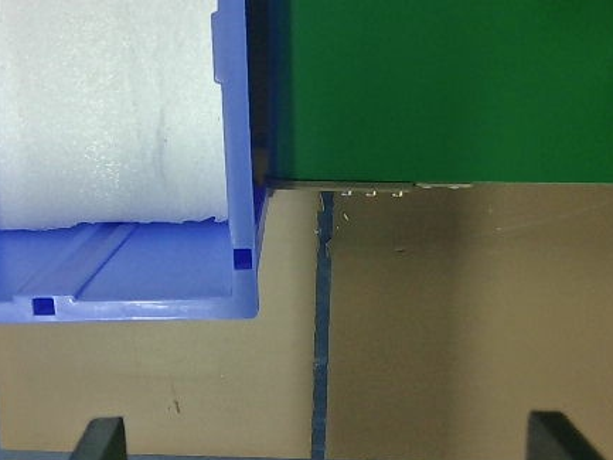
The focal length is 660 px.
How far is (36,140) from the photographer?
388mm

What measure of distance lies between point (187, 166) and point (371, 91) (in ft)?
0.400

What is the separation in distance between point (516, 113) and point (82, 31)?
9.78 inches

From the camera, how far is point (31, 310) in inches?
12.05

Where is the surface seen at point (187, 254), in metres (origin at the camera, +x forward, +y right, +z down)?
(0.361, -0.066, 0.013)

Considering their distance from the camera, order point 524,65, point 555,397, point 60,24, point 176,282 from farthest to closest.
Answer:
point 555,397 → point 60,24 → point 524,65 → point 176,282

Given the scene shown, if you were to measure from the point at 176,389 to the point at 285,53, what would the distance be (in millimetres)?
260

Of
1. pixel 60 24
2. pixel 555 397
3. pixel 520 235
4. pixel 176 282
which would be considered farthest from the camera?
pixel 555 397

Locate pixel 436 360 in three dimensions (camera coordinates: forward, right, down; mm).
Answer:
(470, 91, 91)

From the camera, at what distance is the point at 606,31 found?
0.344 metres

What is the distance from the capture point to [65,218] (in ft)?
1.320

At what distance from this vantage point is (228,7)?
27.0 centimetres

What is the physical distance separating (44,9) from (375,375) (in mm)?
323

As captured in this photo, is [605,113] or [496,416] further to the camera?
[496,416]

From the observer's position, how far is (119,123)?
38.7 centimetres

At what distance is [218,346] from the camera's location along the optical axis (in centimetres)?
46.5

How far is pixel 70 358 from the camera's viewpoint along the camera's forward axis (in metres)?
0.467

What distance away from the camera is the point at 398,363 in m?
0.470

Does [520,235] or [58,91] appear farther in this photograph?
[520,235]

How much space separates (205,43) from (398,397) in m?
0.278

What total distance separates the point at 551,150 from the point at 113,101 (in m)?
0.249

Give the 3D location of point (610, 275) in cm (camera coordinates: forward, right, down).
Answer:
(45.5, 20.4, 3.0)
